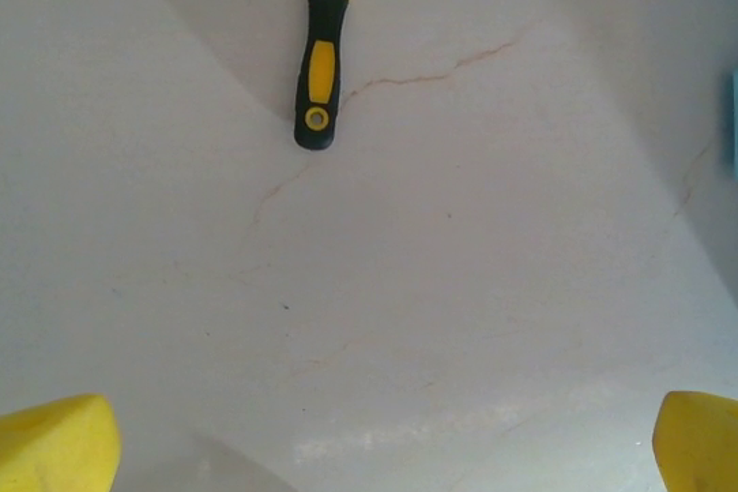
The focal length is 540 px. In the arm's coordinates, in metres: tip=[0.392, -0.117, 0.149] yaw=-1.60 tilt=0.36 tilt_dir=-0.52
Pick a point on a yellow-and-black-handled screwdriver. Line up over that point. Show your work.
Yellow-and-black-handled screwdriver: at (316, 113)
Spot straight below the gripper: (329, 268)
Gap right in the picture: about -0.004 m
Gap up in the picture: about 0.061 m
Picture right, in the arm's axes = (cos(yaw), sin(yaw)) = (cos(-1.60), sin(-1.60)) = (-0.029, -1.000)
Picture up, in the arm's axes = (-sin(yaw), cos(yaw)) = (1.000, -0.029)
Move = gap right * picture right + gap up * picture up = -0.004 * (-0.029, -1.000) + 0.061 * (1.000, -0.029) = (0.061, 0.002) m
Target = tip + move = (0.392, -0.117) + (0.061, 0.002) = (0.453, -0.115) m
Distance to move = sqrt(0.061^2 + 0.002^2) = 0.061 m
Lined up to begin with (within 0.02 m)? 0.061 >= 0.02, so no
